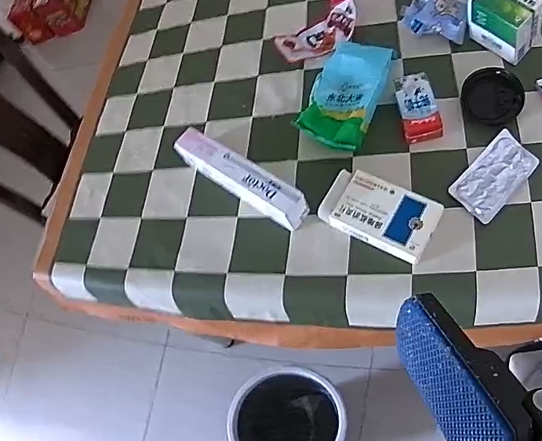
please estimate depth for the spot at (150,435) Around 1350 millimetres.
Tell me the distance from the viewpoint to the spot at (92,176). Around 722 millimetres.
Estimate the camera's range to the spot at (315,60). Around 686 millimetres.
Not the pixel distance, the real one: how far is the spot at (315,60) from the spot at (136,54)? Around 351 millimetres.
